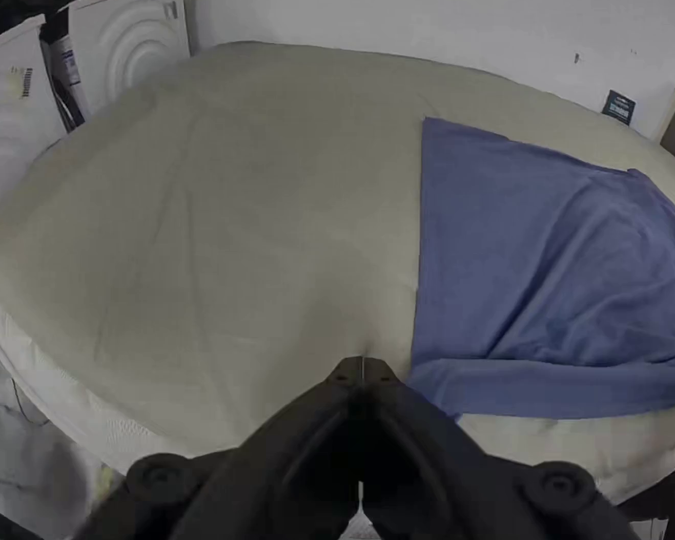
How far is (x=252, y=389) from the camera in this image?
205 millimetres

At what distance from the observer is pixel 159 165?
0.362 m

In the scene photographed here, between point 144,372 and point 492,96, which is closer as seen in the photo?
point 144,372

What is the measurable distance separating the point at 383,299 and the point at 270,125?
34.3 cm

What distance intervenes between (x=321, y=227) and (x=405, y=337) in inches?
5.38

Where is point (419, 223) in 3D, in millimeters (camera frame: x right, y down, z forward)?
(86, -49, 294)

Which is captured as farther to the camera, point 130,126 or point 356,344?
point 130,126

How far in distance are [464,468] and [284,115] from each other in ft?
1.663

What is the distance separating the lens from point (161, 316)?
0.776 feet

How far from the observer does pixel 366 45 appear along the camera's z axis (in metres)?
0.874

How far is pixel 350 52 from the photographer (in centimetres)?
81.5

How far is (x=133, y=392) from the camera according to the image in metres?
0.199

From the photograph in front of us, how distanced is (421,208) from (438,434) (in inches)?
10.75

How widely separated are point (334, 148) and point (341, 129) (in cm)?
6.1

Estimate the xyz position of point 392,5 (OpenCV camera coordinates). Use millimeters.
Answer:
(173, -938, 728)

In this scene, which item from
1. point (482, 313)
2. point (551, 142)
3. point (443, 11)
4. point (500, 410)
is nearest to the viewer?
point (500, 410)

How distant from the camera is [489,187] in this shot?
33.3cm

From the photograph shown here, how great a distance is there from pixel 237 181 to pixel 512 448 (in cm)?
39.6

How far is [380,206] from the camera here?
309mm

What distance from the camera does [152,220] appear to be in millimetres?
301

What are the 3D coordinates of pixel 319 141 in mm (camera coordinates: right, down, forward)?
(-29, -183, 388)

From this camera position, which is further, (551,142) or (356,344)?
(551,142)

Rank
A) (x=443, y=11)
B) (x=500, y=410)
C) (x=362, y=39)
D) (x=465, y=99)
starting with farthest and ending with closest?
(x=362, y=39)
(x=443, y=11)
(x=465, y=99)
(x=500, y=410)
